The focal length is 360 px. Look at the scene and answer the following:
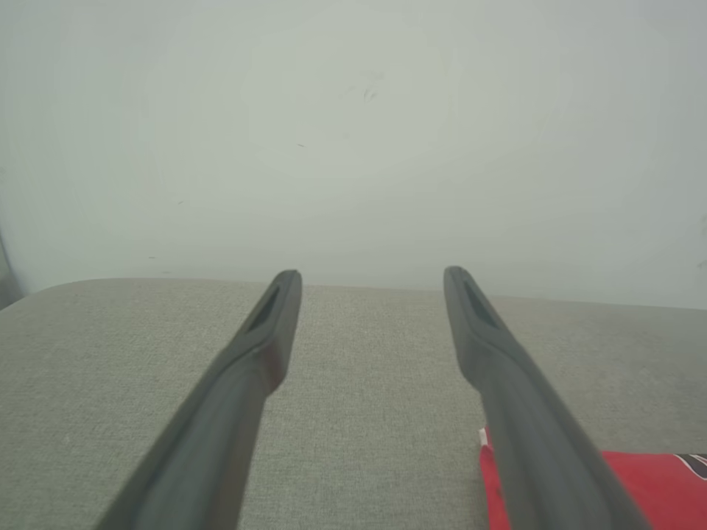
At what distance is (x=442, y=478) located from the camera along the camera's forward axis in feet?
0.799

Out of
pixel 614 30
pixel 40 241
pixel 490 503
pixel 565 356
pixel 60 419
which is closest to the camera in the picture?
pixel 490 503

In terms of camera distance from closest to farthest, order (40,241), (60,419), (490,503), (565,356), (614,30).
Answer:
(490,503)
(60,419)
(565,356)
(614,30)
(40,241)

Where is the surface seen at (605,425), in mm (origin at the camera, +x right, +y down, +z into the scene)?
(211, 135, 283)

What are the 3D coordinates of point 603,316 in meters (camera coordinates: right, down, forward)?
(0.340, 0.070, 0.459)

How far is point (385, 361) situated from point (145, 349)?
224 millimetres

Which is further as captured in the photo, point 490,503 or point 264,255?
point 264,255

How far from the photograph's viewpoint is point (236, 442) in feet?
0.215

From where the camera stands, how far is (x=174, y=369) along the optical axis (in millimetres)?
327

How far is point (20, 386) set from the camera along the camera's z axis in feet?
1.001

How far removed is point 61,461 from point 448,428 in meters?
0.266

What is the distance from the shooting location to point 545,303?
49.0cm

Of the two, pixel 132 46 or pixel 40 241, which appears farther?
pixel 40 241

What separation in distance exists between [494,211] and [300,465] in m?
0.547

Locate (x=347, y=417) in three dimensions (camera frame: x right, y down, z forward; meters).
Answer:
(-0.004, 0.119, 0.287)

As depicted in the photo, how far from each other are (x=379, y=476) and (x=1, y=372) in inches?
12.85

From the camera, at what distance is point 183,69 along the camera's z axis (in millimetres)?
567

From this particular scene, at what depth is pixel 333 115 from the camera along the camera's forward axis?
0.588 meters

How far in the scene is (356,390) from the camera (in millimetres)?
313

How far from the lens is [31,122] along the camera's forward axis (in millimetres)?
611

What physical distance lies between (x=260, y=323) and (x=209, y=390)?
0.021m

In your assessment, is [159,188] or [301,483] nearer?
[301,483]

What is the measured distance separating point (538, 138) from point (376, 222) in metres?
0.320
